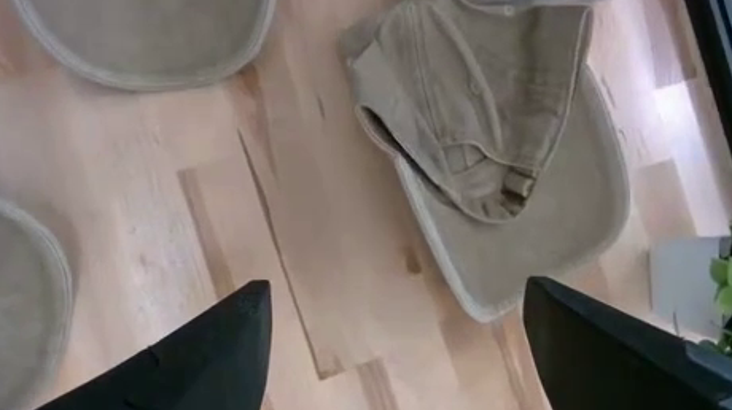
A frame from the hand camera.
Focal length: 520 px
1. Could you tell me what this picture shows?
A crumpled tan cap rests on a shallow greyish tray on a light wooden surface, with two similar pieces nearby and black gripper fingers in front.
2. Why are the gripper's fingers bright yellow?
They're actually black, not yellow.
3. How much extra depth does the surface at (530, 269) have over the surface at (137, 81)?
roughly 4.8 centimeters
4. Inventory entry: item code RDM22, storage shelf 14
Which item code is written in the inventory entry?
RDM22
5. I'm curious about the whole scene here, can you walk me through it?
A light wooden surface holds three shallow greyish-beige pieces with pale edging, two of them cut off by the frame. A tan cap lies partly over the one on the right, and a pale container with green leaves sits at the right edge. Two black gripper fingers reach in from the bottom.
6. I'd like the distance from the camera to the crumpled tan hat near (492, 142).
roughly 36.0 centimeters
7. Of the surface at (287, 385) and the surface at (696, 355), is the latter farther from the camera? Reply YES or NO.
NO
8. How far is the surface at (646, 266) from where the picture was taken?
roughly 39.3 centimeters
